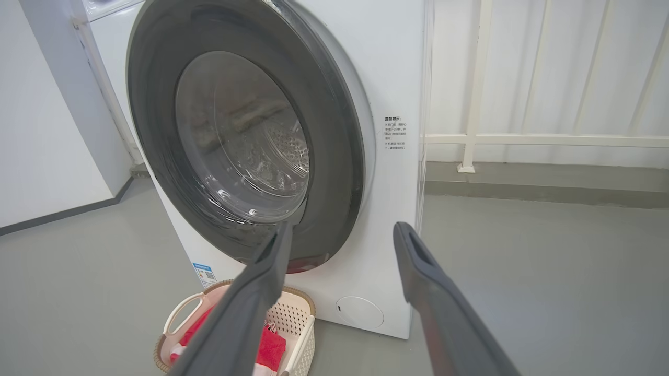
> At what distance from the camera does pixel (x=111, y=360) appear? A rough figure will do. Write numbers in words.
five hundred sixty-seven millimetres
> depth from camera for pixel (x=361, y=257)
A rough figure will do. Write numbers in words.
four hundred fifty-seven millimetres
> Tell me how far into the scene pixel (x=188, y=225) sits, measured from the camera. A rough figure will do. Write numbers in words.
six hundred millimetres
